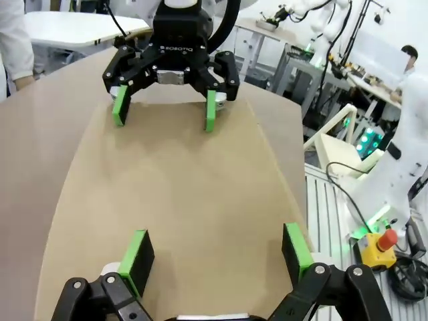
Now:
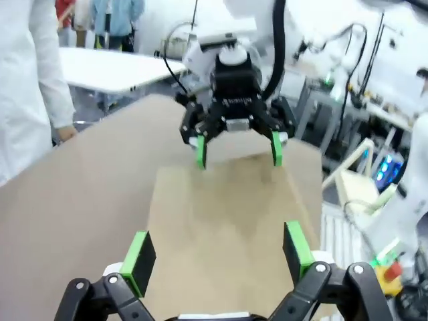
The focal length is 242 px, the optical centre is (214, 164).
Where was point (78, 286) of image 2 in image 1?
on the gripper
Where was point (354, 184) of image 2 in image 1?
[336, 147]
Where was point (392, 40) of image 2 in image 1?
[377, 15]
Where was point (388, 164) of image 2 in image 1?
[368, 135]
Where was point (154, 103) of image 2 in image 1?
hidden
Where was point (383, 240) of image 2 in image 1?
[373, 205]
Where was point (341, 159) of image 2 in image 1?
[320, 127]
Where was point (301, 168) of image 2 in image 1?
[280, 119]
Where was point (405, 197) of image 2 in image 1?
[398, 158]
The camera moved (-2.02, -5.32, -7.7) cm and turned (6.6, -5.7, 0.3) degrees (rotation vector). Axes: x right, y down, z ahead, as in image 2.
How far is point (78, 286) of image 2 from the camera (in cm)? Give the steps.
In image 1: it moves with the camera, so can't triangulate
Depth by eye ≈ 8.6 cm
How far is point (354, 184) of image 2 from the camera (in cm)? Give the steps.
In image 1: (336, 147)
Lens distortion: too large to triangulate
Depth by eye ≈ 97.0 cm
